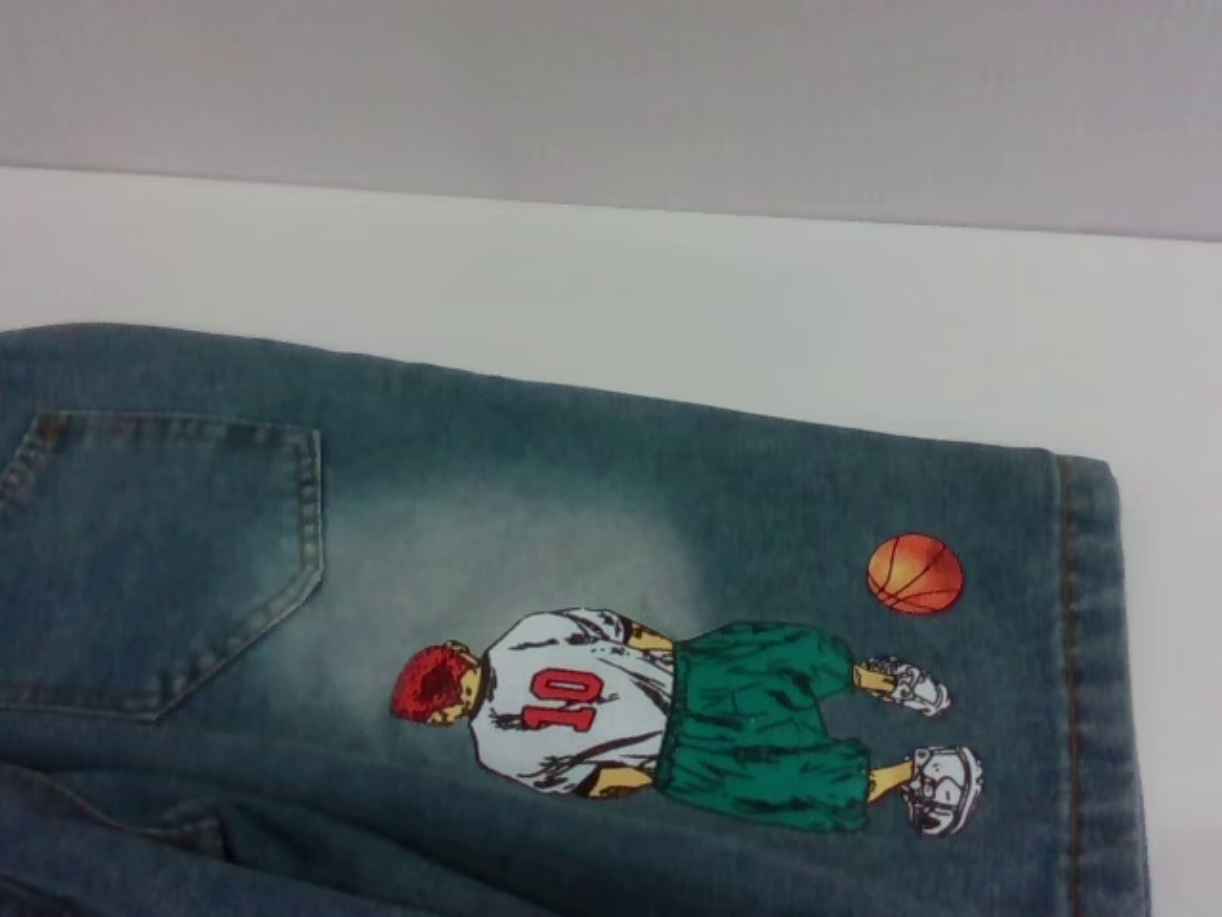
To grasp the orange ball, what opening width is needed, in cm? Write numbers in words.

three centimetres

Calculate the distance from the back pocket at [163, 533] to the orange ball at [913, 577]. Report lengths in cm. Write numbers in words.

twenty-four centimetres

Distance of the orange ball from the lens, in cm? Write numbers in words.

thirty-four centimetres

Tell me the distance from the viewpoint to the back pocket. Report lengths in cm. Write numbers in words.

thirty-nine centimetres

